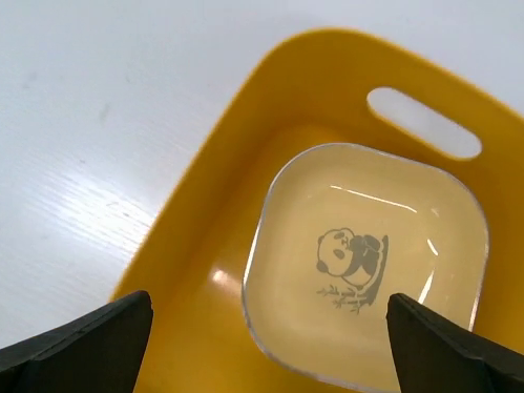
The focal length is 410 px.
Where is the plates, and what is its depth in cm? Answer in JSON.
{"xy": [363, 209], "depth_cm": 29.2}
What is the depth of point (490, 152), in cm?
26.1
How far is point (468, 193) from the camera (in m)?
0.271
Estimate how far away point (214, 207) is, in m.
0.291
